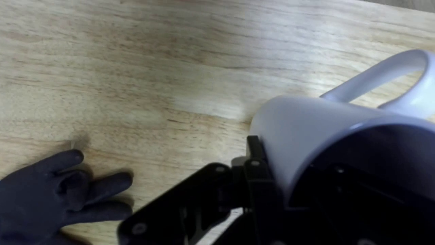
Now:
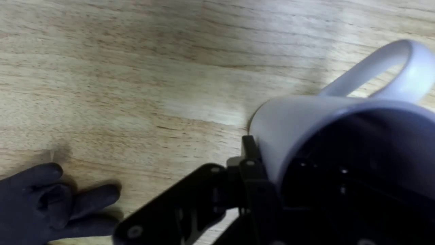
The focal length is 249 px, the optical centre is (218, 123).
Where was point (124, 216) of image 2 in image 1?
[134, 204]
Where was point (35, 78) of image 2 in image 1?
[63, 76]
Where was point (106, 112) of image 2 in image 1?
[123, 106]
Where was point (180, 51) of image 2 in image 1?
[190, 54]
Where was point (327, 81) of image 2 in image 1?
[315, 82]
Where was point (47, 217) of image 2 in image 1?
[65, 201]
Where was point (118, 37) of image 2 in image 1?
[138, 42]
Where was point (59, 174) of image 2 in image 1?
[81, 159]
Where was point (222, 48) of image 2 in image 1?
[225, 53]
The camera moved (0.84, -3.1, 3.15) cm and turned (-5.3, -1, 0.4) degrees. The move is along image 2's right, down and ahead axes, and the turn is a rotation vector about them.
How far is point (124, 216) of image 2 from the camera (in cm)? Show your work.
Same point in image 1: (134, 204)
Lens distortion: small
With the camera's turn undone = (134, 204) rotated by (5.3, 1, -0.4) degrees = (141, 179)
Parallax in y = 179 − 216 = -37 px
Pixels from centre = 179 − 123 = 56 px
Depth = (focal length × move down − pixels from centre × move ahead) / parallax = (249 × (-3.1) − 56 × 3.15) / (-37) = (-771.9 − 176.4) / (-37) = -948.3 / (-37) = 25.6 cm
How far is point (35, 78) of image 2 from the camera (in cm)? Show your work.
Same point in image 1: (63, 76)
Lens distortion: small
With the camera's turn undone = (63, 76) rotated by (5.3, 1, -0.4) degrees = (65, 53)
Parallax in x = 65 − 35 = 30 px
Pixels from centre = 65 − 218 = -153 px
Depth = (focal length × move right − pixels from centre × move ahead) / parallax = (249 × 0.84 − (-153) × 3.15) / 30 = (209.16 − (-481.95)) / 30 = 691.11 / 30 = 23.0 cm
